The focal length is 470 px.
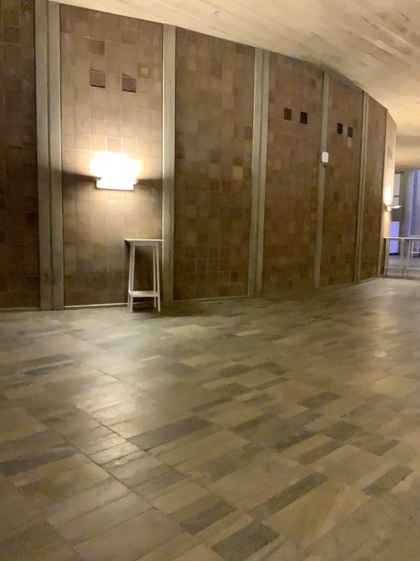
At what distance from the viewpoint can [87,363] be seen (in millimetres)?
4609

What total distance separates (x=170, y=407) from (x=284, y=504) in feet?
4.64

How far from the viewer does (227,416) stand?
3451 millimetres

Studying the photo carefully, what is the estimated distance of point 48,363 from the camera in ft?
15.0

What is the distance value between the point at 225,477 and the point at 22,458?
1.22 metres

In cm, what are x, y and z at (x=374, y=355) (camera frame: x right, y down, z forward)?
(176, 86, 498)

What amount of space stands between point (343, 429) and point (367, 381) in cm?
109

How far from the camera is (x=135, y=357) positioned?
4.86m

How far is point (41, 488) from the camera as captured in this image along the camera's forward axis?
8.11ft

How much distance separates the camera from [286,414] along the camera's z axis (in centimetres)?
350

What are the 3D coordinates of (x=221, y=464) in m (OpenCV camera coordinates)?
(0.07, 1.12, 2.74)

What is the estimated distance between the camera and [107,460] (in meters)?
2.77

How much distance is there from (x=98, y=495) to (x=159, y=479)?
34 centimetres

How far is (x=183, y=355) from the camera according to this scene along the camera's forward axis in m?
4.97

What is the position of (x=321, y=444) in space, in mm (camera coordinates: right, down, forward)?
(728, 1103, 3018)

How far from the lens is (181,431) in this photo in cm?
318
